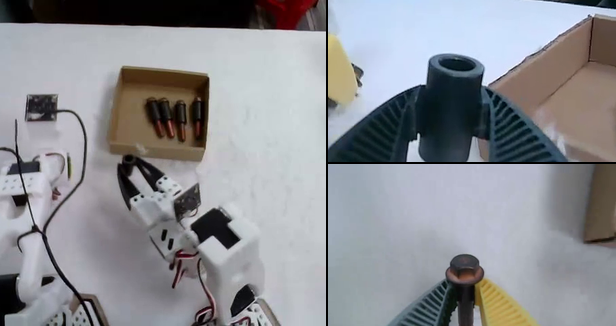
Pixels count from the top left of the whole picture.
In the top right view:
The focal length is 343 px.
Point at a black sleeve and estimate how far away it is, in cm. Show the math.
Pixel: (453, 119)
Opposite edges: (416, 111), (488, 111)
Apparent span = 488 - 416 = 72 px
Real span ~ 2.4 cm
Depth = focal length * real span / apparent span = 343 * 2.4 / 72 = 11.4 cm
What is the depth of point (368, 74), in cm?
32.3
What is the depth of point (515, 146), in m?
0.094
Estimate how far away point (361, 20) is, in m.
0.470
